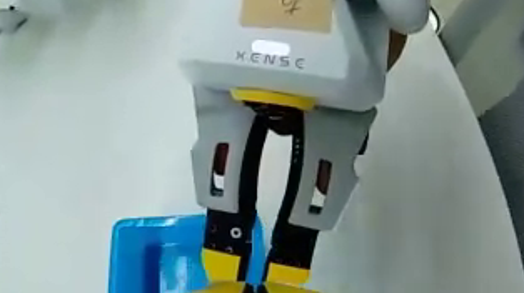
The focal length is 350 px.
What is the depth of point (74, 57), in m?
0.48
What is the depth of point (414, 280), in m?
0.26
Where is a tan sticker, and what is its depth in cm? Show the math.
Position in the image: (272, 2)
Edges: (243, 1), (331, 8)
Size in the image = sqrt((331 - 243)**2 + (8 - 1)**2) = 88 px
True size ~ 2.5 cm
Distance = focal length * true size / size in the image = 350 * 2.5 / 88 = 9.9 cm
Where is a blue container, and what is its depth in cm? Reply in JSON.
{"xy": [154, 268], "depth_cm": 29.0}
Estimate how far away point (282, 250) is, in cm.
16.4
